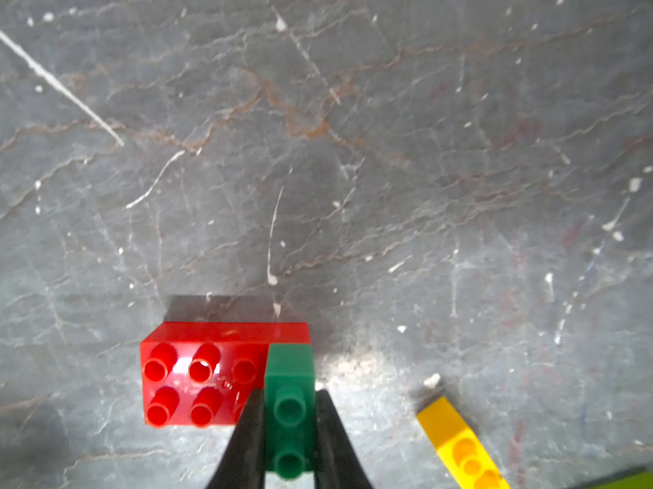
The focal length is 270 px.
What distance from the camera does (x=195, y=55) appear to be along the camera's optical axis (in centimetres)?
10.2

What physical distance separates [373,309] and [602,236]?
0.331 feet

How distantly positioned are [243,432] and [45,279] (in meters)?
0.109

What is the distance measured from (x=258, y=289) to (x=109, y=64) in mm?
102

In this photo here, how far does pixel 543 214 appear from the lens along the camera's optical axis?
12.7 centimetres

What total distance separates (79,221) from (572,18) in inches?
8.31

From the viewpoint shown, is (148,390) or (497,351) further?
(497,351)

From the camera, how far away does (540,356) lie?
0.135 m

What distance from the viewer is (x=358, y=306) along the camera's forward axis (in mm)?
122

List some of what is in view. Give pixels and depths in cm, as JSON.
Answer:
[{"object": "yellow brick", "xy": [460, 445], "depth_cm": 11.3}, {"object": "long red brick", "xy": [189, 375], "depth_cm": 9.5}, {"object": "short dark-green brick", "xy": [289, 367], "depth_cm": 8.4}]

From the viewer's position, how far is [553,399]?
13.8 centimetres

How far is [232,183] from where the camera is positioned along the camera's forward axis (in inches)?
4.30

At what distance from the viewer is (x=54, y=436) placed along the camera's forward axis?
0.368 feet

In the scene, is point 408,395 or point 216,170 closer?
point 216,170

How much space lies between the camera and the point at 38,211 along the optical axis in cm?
10.1

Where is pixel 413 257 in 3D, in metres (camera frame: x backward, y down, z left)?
(-0.122, 0.005, -0.036)

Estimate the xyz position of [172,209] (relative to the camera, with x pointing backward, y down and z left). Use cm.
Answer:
(-10.7, -1.4, 6.5)
